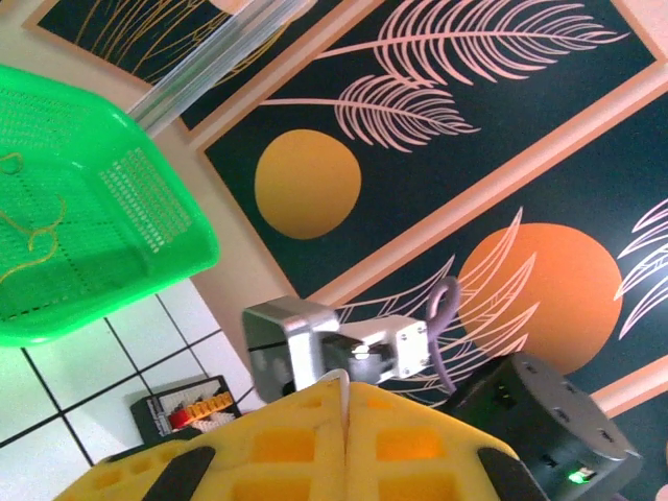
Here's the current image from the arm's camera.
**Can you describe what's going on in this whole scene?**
A yellow gripper with ribbed fingers reaches in from the bottom, near a green basket and some dark and metallic robot hardware with a small green light. Behind them are dark panels decorated with leaf outlines and orange and gold circles. Part of a white surface with a black grid shows at the lower left.

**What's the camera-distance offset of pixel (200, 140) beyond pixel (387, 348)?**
552 mm

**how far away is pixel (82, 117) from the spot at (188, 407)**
378 mm

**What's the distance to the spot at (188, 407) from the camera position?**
448 mm

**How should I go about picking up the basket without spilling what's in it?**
Grip it firmly by the rim and keep it level as you lift, so the thin stringy bits inside stay put.

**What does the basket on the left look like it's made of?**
It looks like it's made of plastic.

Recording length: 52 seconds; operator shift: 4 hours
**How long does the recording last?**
The recording lasts 52 seconds.

